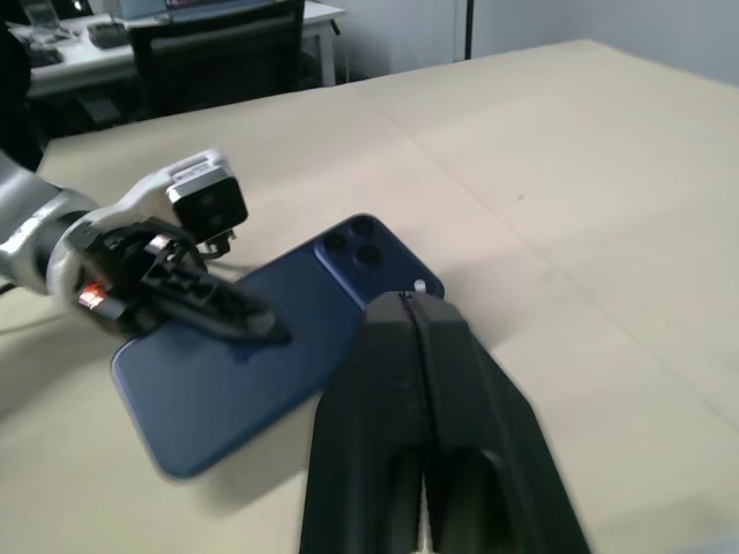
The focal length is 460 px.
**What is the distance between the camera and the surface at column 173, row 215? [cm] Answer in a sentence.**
The camera is separated from the surface at column 173, row 215 by 24.1 cm.

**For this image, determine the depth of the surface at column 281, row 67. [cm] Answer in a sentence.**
Relative to the camera, the surface at column 281, row 67 sits at a depth of 91.7 cm.

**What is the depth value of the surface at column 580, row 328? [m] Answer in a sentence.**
In camera coordinates, the surface at column 580, row 328 has a depth of 0.267 m.

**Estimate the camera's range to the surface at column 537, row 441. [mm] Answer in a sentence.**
From the viewpoint of this photo, the surface at column 537, row 441 is 61 mm away.

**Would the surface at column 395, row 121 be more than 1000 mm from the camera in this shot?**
No

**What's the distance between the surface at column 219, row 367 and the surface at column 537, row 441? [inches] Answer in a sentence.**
The vector from the surface at column 219, row 367 to the surface at column 537, row 441 has a length of 6.5 in.

